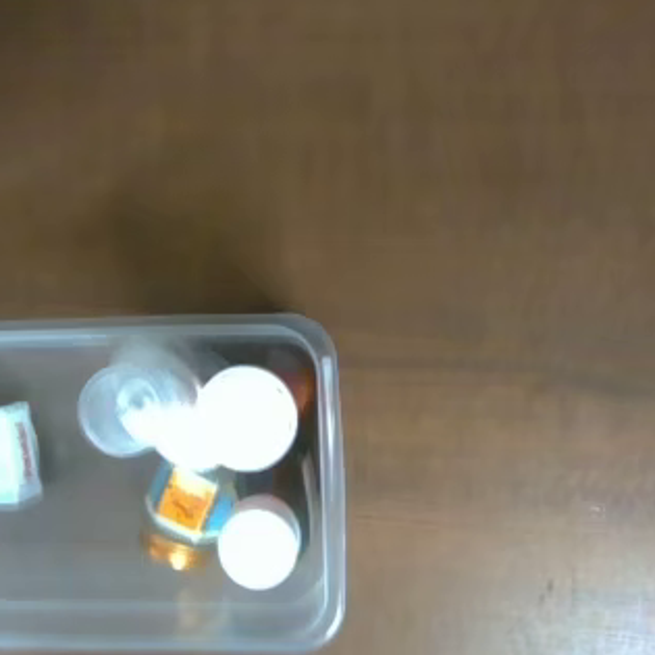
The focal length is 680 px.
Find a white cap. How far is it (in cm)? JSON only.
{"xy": [260, 529], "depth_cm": 25.1}
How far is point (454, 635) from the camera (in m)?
0.35
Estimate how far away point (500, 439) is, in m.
0.35
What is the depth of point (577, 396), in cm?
35.2
